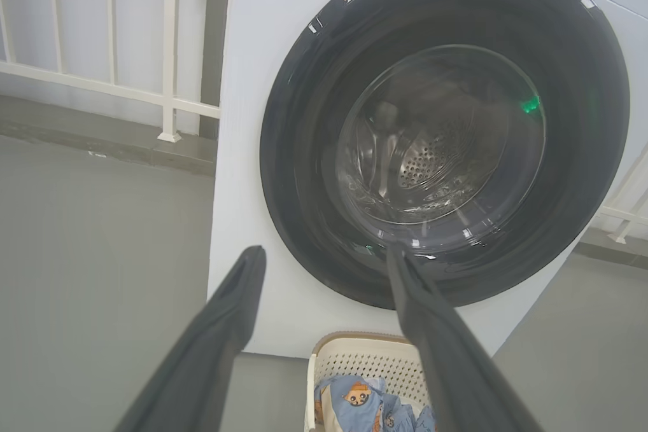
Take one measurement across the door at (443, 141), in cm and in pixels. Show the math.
Real size: about 46.8 cm
Edge pixels: (260, 141), (624, 141)
Size in pixels = 624 - 260 = 364 px
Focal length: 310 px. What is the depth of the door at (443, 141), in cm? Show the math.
Distance = focal length * real size / size in pixels = 310 * 46.8 / 364 = 39.9 cm
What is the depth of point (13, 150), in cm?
105.6
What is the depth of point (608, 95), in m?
0.368
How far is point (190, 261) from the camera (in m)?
0.811
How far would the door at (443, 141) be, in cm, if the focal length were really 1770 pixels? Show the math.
Distance = focal length * real size / size in pixels = 1770 * 46.8 / 364 = 227.6 cm
